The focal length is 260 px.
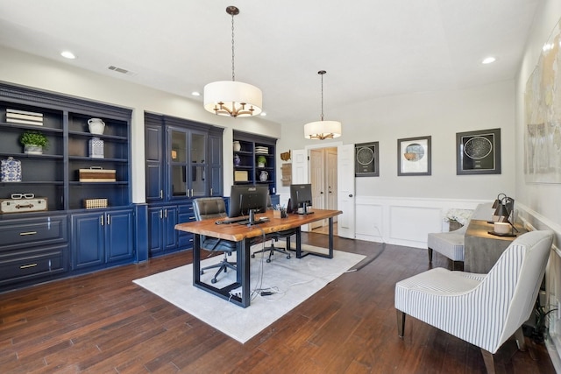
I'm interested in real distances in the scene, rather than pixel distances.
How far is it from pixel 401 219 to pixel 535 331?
9.84 feet

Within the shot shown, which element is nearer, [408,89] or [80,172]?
[80,172]

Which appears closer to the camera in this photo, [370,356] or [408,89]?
[370,356]

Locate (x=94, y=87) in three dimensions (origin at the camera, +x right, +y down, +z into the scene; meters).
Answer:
(-2.59, -1.39, 3.64)

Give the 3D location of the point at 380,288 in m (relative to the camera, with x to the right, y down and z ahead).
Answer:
(1.16, 1.18, 3.04)

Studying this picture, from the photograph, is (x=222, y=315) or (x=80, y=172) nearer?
(x=222, y=315)

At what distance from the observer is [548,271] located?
2096 millimetres

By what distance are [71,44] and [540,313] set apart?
16.9ft

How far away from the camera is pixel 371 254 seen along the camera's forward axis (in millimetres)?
4395

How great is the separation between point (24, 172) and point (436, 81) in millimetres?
6016

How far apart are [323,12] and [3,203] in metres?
4.09

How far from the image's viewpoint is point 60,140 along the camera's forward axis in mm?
3672

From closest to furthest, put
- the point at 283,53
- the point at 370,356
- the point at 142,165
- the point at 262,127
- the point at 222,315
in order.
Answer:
the point at 370,356, the point at 222,315, the point at 283,53, the point at 142,165, the point at 262,127

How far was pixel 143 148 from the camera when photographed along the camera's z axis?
4.15 meters

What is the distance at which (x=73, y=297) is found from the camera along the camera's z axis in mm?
2863

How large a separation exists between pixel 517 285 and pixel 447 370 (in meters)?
0.73

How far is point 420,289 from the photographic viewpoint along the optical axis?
6.33 ft

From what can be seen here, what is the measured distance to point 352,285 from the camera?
3.11m

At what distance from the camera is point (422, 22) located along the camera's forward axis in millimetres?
2574

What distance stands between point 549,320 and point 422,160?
325 cm

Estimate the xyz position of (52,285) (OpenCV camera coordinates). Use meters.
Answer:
(-2.79, 1.20, 3.20)

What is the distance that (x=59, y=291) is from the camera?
9.91 feet

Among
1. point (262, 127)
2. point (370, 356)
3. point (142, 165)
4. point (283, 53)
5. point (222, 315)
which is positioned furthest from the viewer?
point (262, 127)
